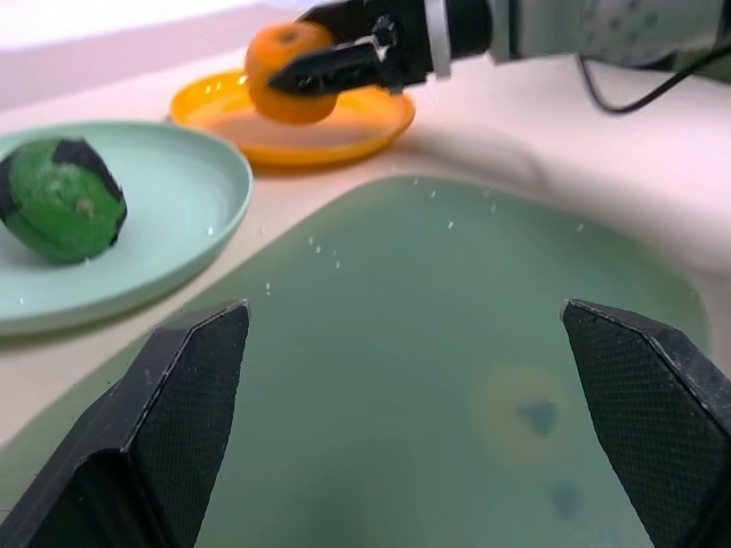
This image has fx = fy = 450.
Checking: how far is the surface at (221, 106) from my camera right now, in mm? Estimated at 396mm.
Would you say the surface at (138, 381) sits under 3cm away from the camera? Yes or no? No
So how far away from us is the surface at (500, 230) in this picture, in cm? 27.1cm or so.
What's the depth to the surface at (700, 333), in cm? Its depth is about 20.9cm.
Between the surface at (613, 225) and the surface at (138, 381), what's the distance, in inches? Around 11.5in.
